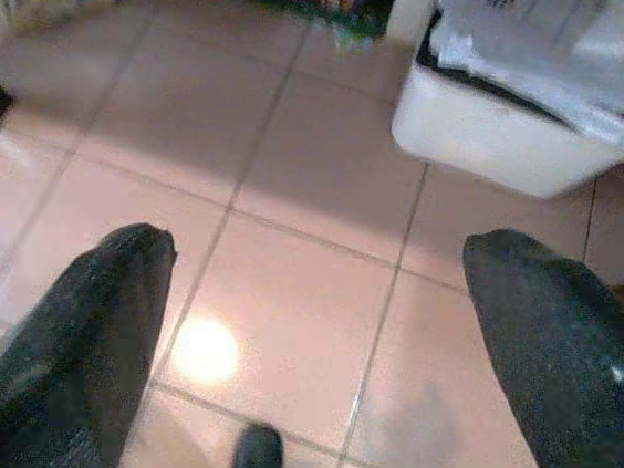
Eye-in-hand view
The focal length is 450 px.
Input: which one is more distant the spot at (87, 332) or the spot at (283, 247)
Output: the spot at (283, 247)
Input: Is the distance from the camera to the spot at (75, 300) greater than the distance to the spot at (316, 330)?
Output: no
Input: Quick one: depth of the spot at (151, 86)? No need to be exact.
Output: 820 mm
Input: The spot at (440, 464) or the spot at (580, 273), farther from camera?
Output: the spot at (440, 464)
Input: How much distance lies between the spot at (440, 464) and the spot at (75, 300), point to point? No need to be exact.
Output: 706 mm
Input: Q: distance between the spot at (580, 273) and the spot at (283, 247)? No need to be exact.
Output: 662 mm
